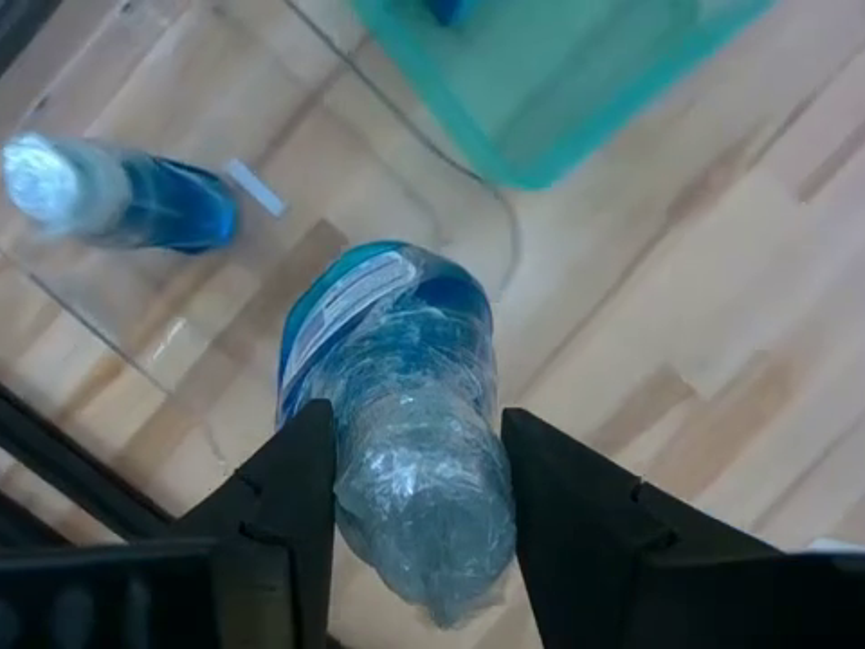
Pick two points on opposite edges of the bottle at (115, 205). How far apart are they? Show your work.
Real size ≈ 3.6 cm
Opposite edges: (107, 246), (127, 149)
Size in the image = √((127 - 107)² + (246 - 149)²) = 99 px
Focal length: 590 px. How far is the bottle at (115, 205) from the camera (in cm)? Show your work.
Distance = focal length · real size / size in the image = 590 · 3.6 / 99 = 21.5 cm
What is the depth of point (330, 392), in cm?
12.3
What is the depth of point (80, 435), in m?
0.355
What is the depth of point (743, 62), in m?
0.347
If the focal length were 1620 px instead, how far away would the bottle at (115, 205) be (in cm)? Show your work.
Distance = focal length · real size / size in the image = 1620 · 3.6 / 99 = 58.9 cm
